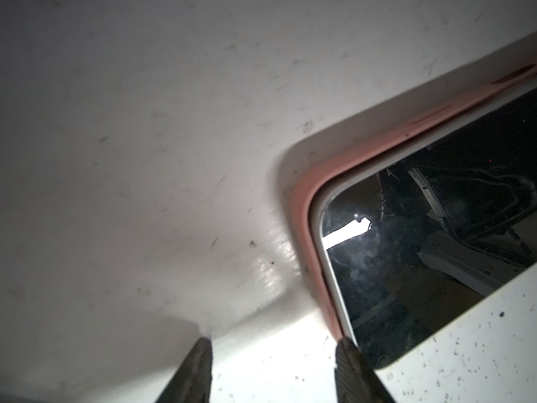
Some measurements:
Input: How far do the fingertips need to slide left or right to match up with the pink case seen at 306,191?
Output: right: 12 mm
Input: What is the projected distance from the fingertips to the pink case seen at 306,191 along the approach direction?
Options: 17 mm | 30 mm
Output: 17 mm
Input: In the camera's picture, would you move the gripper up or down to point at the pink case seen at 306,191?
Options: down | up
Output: up
